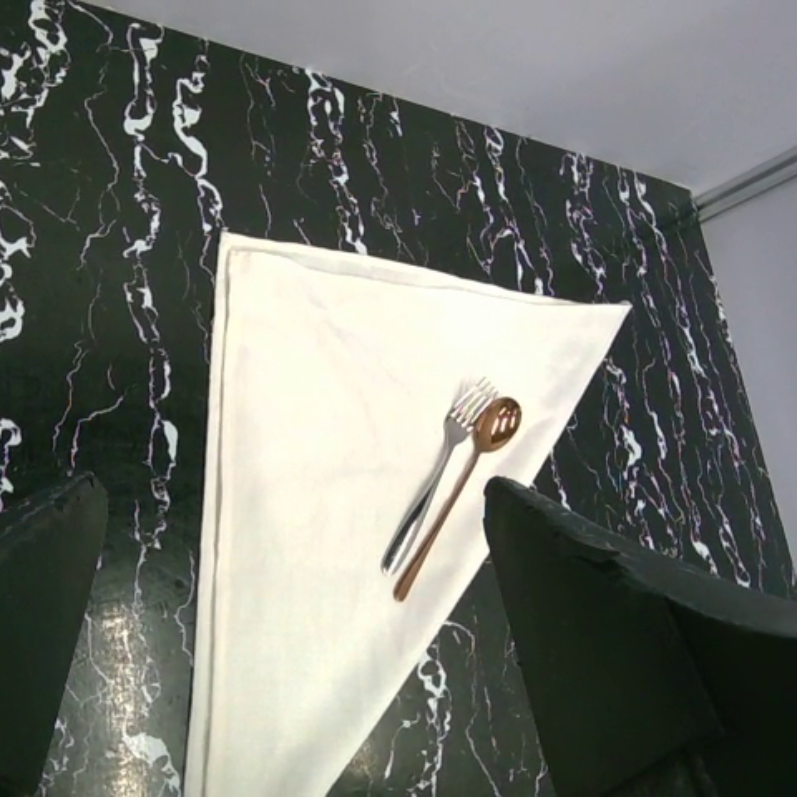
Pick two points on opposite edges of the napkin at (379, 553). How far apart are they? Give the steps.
Real size ~ 40.3 cm
Edge pixels: (346, 764), (424, 270)
Size in the image = sqrt((424 - 346)**2 + (764 - 270)**2) = 500 px
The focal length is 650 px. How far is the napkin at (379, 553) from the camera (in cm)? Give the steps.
Depth = focal length * real size / size in the image = 650 * 40.3 / 500 = 52.4 cm
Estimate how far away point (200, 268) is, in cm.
47.9
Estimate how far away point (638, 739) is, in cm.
8.2
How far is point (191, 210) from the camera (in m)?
0.489
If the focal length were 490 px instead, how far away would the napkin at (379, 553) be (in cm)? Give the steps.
Depth = focal length * real size / size in the image = 490 * 40.3 / 500 = 39.5 cm
